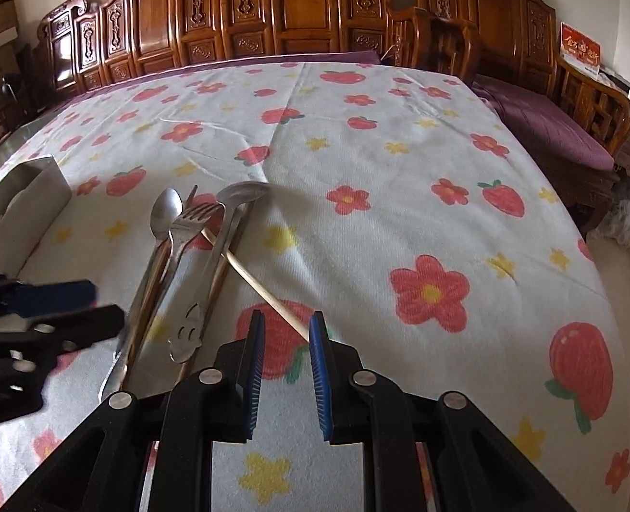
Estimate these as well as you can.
Prompt: what is distance of point (498, 244) to the camera
1) 20.0 cm 2) 29.3 cm
Response: 1

Prompt: Estimate depth: point (479, 222).
1) 36.4 cm 2) 61.4 cm 3) 12.8 cm 4) 21.6 cm
Response: 4

Prompt: Is point (460, 143) out past 46 cm from the camera?
1) No 2) Yes
Response: 1

Prompt: Who's closer to the camera, point (312, 76) or point (365, 48)?
1) point (312, 76) 2) point (365, 48)
Response: 1

